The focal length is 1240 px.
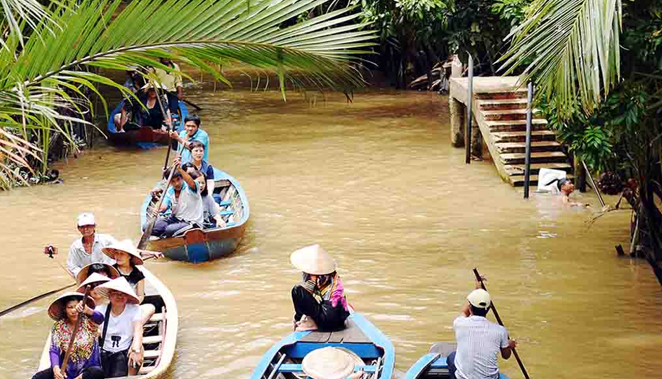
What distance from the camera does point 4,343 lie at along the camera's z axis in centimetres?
1076

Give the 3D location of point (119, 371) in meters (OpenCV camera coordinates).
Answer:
(-1.64, 1.41, 9.47)

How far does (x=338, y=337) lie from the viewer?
9857 millimetres

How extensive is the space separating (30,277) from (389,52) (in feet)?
47.0

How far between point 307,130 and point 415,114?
7.29 feet

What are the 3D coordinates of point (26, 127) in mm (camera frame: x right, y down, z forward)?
(-1343, -276, 5410)

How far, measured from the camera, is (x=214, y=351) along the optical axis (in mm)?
10538

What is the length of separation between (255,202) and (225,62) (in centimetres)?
1039

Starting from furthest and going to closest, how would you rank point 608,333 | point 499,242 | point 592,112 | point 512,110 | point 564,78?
point 512,110
point 499,242
point 608,333
point 592,112
point 564,78

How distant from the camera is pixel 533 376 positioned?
9.84 meters

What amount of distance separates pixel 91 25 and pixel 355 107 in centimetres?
1763

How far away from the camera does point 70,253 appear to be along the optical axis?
36.3 feet

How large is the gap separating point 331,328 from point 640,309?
125 inches

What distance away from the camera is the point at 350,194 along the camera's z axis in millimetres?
16149

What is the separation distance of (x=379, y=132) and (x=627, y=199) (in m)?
8.15

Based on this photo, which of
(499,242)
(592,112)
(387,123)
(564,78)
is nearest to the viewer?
(564,78)

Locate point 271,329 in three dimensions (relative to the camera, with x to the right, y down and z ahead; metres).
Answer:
(-0.53, 1.25, 11.07)

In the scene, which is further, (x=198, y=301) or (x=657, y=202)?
(x=657, y=202)

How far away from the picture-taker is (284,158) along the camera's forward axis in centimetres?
1857

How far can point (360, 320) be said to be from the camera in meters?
10.2

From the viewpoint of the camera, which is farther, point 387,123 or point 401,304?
point 387,123

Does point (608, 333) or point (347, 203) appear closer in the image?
point (608, 333)

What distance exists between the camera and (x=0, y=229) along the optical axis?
14.7 metres
